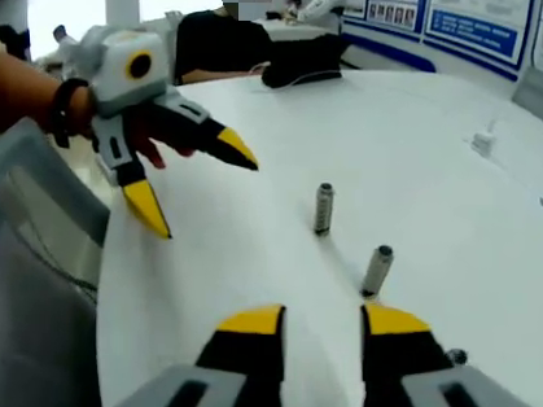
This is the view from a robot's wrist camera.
nearest to cam (the point at (x=270, y=230)|the point at (x=174, y=157)):
point at (x=270, y=230)
nearer to lens (the point at (x=502, y=241) / the point at (x=357, y=148)):
point at (x=502, y=241)
farther from camera (the point at (x=437, y=236) vs the point at (x=427, y=65)):
point at (x=427, y=65)
d(the point at (x=174, y=157), the point at (x=437, y=236)) (centimeters):
36.5
point-to-point distance the point at (x=270, y=230)–the point at (x=357, y=148) (centimeters):
20.5
sensor-to-point at (x=112, y=149) distance (centimeters):
20.0
